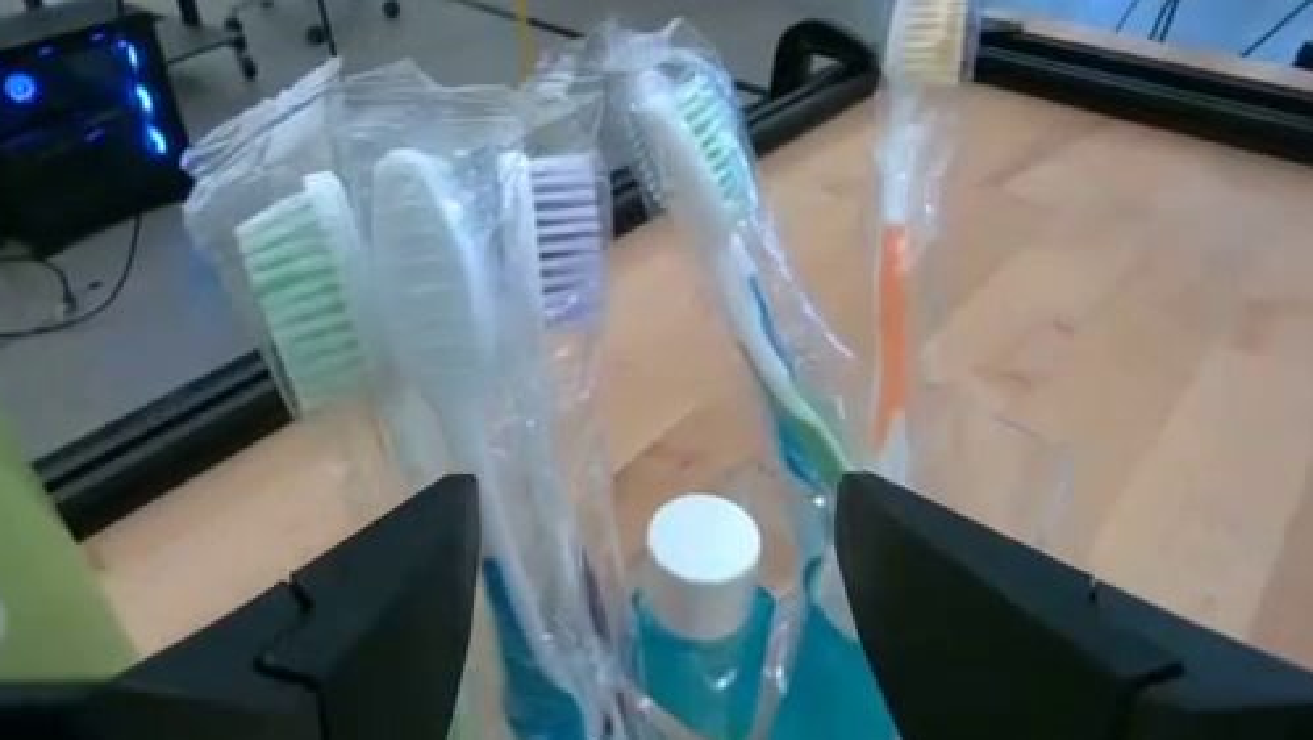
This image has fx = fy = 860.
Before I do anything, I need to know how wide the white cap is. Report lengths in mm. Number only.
21
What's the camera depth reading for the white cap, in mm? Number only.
164
